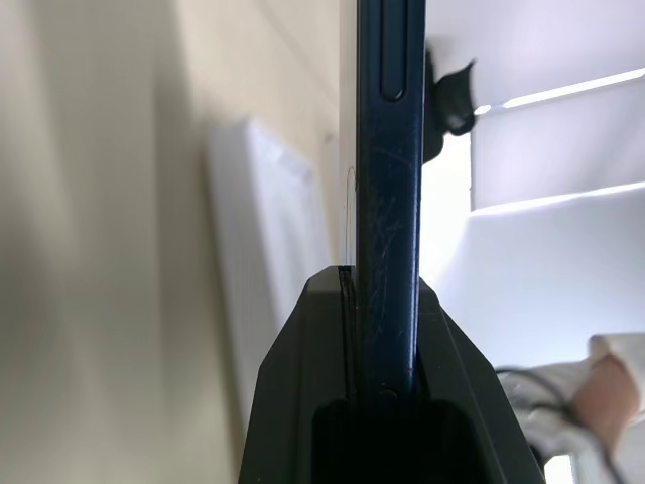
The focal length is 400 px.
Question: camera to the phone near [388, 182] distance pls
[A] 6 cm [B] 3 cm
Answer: [A] 6 cm

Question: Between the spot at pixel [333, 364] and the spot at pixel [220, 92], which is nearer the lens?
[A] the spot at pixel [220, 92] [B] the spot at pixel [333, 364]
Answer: [B] the spot at pixel [333, 364]

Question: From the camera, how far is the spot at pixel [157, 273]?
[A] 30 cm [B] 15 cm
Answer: [B] 15 cm

